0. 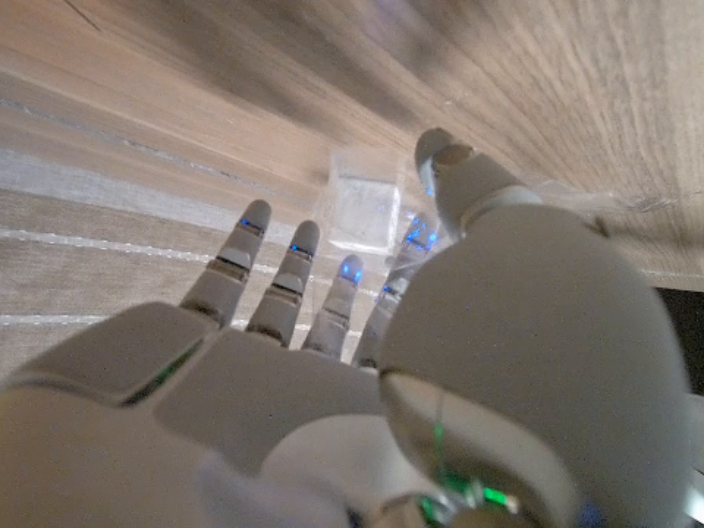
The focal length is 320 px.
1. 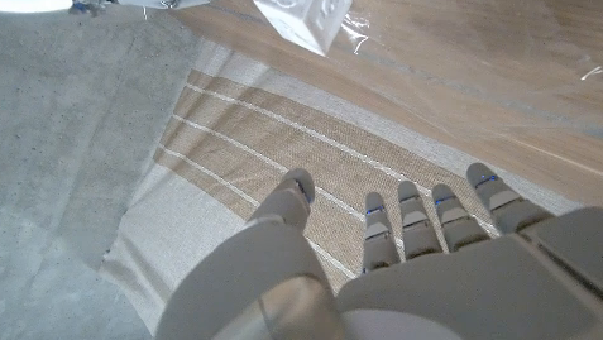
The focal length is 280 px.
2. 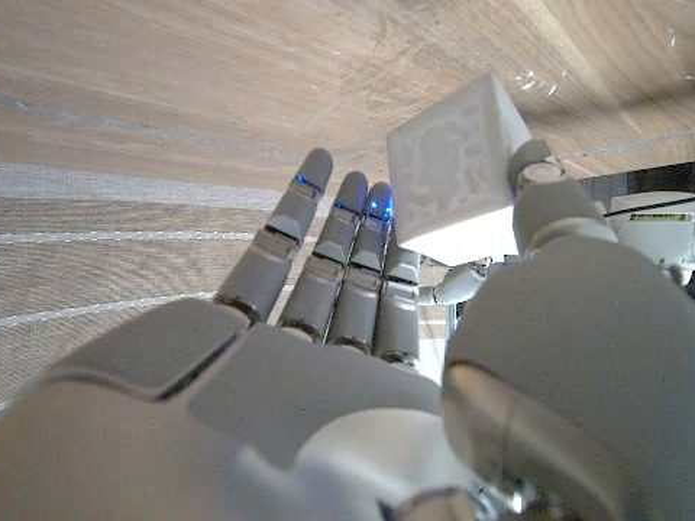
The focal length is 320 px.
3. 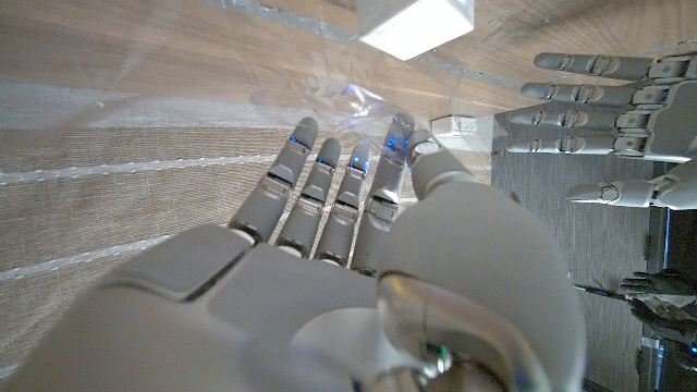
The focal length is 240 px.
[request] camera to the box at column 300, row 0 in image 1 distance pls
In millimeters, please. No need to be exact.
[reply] 222 millimetres.
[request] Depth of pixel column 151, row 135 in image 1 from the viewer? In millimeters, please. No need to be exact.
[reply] 1066 millimetres.
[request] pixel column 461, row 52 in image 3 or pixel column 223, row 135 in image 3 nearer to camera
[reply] Pixel column 461, row 52 in image 3.
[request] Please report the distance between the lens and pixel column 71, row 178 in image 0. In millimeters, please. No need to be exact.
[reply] 439 millimetres.
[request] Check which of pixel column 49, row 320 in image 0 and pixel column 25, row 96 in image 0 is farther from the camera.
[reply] Pixel column 49, row 320 in image 0.
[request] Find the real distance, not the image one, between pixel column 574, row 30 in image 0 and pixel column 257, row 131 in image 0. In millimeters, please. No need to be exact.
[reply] 175 millimetres.
